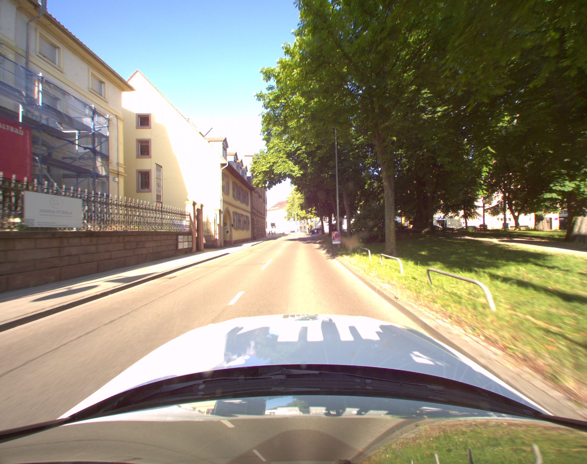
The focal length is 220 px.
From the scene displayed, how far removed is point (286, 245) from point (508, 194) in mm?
26895

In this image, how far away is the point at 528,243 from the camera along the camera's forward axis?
11509 mm

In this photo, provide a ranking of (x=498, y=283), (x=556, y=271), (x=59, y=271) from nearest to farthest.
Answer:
1. (x=498, y=283)
2. (x=556, y=271)
3. (x=59, y=271)

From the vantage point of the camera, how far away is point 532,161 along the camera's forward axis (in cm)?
2046

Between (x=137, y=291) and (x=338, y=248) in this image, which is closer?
(x=137, y=291)

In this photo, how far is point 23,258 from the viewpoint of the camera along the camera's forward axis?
5770 mm

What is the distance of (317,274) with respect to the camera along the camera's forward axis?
7426 mm

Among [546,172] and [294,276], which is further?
[546,172]

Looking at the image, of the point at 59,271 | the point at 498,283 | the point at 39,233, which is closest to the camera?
the point at 498,283

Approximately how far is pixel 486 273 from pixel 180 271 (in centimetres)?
1006

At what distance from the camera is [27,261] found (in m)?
5.89

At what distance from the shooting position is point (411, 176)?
19.4 meters

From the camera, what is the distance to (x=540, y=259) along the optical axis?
22.7 ft

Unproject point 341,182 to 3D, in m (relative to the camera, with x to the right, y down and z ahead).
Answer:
(3.77, -4.05, 18.79)

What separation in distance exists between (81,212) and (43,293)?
316cm

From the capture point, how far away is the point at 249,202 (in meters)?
32.8

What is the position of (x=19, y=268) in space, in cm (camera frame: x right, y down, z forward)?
(-722, 98, 570)

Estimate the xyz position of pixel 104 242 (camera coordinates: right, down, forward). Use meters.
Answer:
(-7.23, 0.42, 8.24)

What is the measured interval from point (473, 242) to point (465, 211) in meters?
32.1

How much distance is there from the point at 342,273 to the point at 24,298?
8.11 metres

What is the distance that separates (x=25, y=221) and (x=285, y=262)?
831 centimetres

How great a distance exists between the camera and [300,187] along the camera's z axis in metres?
27.1

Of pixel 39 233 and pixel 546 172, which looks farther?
pixel 546 172
